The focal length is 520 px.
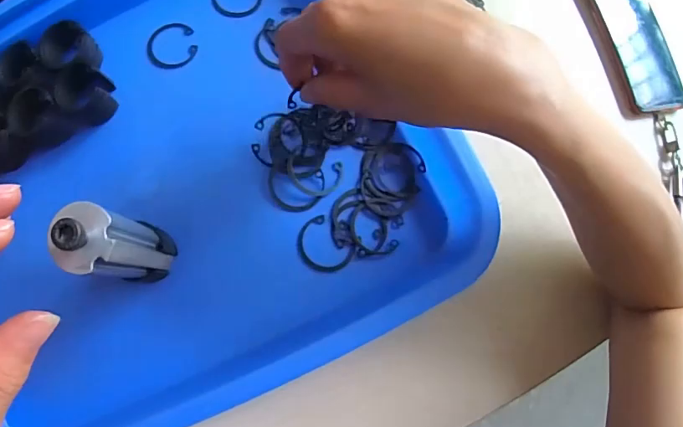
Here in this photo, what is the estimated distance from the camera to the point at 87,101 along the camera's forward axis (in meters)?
0.303

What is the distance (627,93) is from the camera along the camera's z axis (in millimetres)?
380

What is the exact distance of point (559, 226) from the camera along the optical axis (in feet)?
1.159

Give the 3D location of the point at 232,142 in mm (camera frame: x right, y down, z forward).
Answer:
(-70, -46, 328)

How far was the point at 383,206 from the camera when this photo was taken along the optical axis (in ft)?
1.107

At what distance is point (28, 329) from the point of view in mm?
138

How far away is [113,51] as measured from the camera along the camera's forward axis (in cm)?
32.8

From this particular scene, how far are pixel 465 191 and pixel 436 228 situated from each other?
3.6cm

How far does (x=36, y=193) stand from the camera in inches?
11.94

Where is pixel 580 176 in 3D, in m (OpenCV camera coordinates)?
(0.117, -0.019, 0.228)

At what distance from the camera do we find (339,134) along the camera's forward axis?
334 millimetres

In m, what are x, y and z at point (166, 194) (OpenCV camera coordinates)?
(-0.113, -0.013, 0.321)

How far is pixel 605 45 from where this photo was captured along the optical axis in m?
0.381
